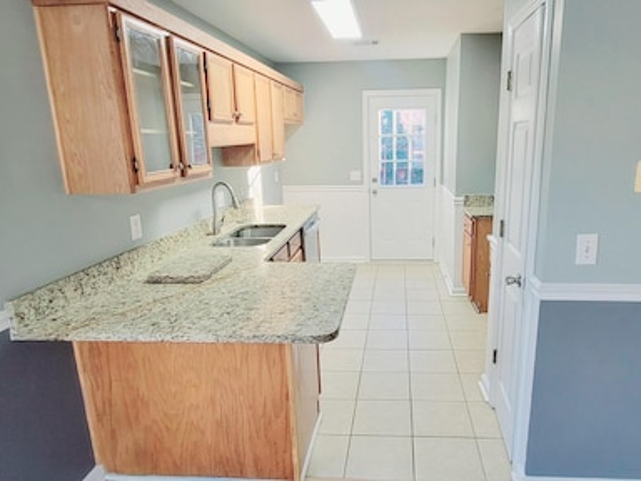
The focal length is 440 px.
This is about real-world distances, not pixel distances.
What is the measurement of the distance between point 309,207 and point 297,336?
2803mm

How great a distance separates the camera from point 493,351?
2318mm

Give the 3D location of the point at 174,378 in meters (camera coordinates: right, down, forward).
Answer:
(-0.56, 0.54, 1.79)

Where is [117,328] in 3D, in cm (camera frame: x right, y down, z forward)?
(-66, 29, 153)

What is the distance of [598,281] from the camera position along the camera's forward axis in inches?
59.9

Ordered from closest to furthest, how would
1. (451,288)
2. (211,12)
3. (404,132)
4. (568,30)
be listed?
(568,30), (211,12), (451,288), (404,132)

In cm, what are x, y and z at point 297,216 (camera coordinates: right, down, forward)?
(-17, -20, 373)

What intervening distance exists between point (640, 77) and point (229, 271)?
5.94 feet

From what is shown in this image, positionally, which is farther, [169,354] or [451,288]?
[451,288]

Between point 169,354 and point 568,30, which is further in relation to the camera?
point 169,354

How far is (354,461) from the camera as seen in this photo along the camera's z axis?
6.66 ft

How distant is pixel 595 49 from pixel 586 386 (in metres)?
1.24

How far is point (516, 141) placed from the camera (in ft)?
6.15

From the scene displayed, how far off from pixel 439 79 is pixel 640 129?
3.55 meters

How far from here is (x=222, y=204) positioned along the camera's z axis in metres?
3.54

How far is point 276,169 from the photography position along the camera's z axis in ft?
16.4

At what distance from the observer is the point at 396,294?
4162 millimetres

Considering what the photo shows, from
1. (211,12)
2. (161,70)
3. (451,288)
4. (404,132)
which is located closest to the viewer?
(161,70)

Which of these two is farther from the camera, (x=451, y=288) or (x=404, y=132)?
(x=404, y=132)

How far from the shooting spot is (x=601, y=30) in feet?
4.38

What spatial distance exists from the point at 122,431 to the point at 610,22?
2348mm

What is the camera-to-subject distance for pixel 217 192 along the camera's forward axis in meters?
3.43

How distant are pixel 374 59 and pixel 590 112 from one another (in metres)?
3.61
